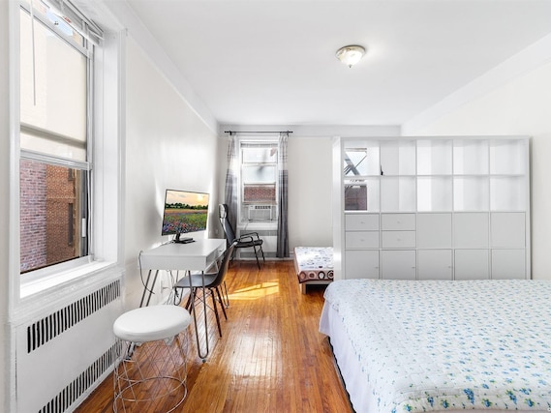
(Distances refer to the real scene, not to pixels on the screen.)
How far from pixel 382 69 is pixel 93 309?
3.62 meters

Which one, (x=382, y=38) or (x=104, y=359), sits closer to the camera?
(x=104, y=359)

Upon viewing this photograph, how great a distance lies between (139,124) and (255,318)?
86.2 inches

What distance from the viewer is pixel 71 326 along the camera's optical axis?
5.38 feet

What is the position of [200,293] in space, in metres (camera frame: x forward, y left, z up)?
(3.79, 0.98, -1.14)

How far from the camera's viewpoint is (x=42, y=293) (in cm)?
148

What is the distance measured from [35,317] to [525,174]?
13.2 ft

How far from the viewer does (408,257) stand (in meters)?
2.88

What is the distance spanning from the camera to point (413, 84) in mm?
3837

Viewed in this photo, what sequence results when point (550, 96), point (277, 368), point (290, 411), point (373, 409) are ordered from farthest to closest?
point (550, 96) → point (277, 368) → point (290, 411) → point (373, 409)

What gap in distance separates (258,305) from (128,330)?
1.94 m

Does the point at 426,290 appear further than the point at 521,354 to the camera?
Yes

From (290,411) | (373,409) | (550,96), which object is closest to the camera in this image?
(373,409)

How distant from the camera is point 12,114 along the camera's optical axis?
132cm

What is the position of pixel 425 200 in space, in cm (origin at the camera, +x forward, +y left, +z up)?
(301, -155, 6)

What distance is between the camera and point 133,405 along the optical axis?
5.68 ft

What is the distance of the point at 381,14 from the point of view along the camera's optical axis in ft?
7.68

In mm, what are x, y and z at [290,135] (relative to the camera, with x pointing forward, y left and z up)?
(5949, -296, 1452)

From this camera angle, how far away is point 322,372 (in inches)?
82.4

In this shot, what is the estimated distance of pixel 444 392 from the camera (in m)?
1.14

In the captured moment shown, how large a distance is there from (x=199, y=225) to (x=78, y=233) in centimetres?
170

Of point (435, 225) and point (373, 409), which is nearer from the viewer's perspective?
point (373, 409)

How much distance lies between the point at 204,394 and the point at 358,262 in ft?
5.74
